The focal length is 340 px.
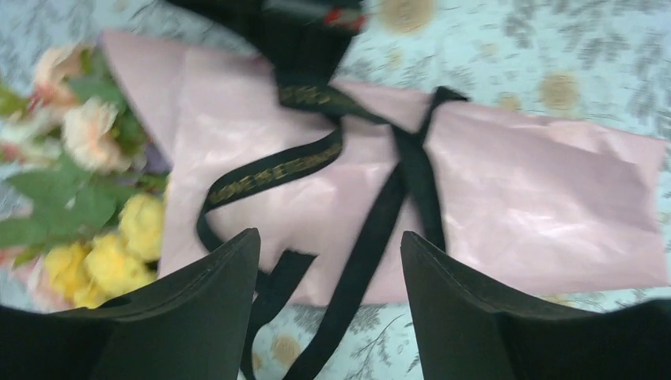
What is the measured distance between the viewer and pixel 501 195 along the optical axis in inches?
9.03

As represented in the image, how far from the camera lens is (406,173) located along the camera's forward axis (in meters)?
0.239

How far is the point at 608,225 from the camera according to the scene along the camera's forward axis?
21.4 centimetres

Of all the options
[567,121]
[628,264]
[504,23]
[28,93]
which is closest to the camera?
[628,264]

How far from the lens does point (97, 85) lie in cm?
29.4

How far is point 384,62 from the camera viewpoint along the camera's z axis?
0.295 m

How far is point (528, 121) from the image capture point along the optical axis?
24.1 cm

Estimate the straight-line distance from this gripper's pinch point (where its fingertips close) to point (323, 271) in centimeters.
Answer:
14.0

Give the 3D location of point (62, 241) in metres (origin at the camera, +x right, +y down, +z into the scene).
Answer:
(-0.249, 0.043, 0.304)

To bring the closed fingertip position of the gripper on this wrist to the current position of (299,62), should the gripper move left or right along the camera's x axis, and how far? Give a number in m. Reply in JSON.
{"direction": "left", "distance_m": 0.021}

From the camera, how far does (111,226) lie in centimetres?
32.0

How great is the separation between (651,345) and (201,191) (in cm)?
25.7

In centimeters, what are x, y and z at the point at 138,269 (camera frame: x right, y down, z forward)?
(-16.3, 6.2, 27.7)

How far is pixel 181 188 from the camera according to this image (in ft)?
0.832

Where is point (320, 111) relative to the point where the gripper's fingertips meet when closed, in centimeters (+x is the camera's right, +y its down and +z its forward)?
(-0.9, -7.2, 7.2)

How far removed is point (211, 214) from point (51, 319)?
22.6cm

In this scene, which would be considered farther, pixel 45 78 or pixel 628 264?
pixel 45 78

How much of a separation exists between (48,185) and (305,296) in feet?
0.797

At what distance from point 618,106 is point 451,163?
0.153 m

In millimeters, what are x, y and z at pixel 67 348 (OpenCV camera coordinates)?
(-37, 21, 47)

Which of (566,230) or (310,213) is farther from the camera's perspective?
(310,213)

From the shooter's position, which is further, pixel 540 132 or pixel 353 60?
pixel 353 60

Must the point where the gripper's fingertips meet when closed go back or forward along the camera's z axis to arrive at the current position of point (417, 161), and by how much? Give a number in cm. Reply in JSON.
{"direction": "forward", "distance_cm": 8.6}

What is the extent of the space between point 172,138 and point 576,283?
313 mm

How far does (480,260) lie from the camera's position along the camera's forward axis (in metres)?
0.240

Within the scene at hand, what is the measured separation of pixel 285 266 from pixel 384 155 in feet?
0.397

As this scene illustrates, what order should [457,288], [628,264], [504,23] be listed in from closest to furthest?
1. [457,288]
2. [628,264]
3. [504,23]
